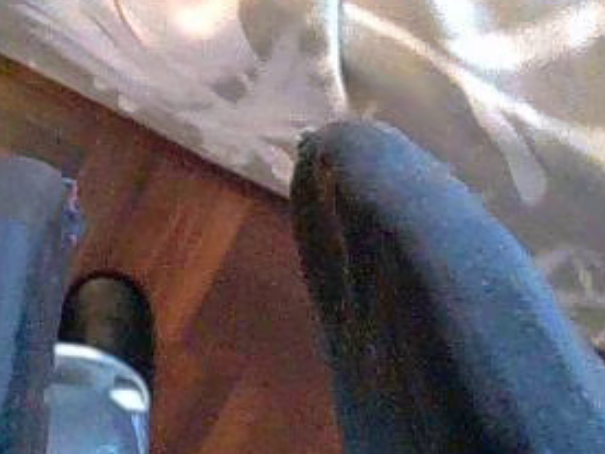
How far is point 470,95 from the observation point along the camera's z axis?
0.278 m

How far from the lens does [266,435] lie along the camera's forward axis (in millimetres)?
693

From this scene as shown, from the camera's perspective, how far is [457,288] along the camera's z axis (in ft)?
0.224

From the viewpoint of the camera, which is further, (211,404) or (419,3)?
(211,404)

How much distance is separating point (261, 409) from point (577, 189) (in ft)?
1.417

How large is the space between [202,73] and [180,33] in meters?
0.030

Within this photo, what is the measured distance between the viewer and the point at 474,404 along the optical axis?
6.3cm

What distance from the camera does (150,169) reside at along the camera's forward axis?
2.150 ft

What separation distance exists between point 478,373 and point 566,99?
0.740 ft

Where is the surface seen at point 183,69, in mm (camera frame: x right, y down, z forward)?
(-44, -57, 317)

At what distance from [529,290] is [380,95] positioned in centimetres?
21.9

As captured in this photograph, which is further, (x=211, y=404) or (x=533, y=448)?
(x=211, y=404)

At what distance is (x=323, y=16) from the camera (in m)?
0.261

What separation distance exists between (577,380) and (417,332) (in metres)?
0.012

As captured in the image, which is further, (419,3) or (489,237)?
(419,3)

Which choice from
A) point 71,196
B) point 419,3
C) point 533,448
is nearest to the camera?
point 533,448

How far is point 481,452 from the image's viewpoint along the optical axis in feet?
0.203

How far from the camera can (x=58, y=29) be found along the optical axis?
32.1 centimetres

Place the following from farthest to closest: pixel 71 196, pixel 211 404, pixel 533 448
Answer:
1. pixel 211 404
2. pixel 71 196
3. pixel 533 448

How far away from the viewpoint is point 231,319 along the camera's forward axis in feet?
2.232

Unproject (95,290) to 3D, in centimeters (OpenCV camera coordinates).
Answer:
(-15.5, 4.8, 63.3)

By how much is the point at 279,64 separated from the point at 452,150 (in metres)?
0.065

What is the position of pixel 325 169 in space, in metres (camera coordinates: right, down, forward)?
(0.002, -0.006, 0.092)
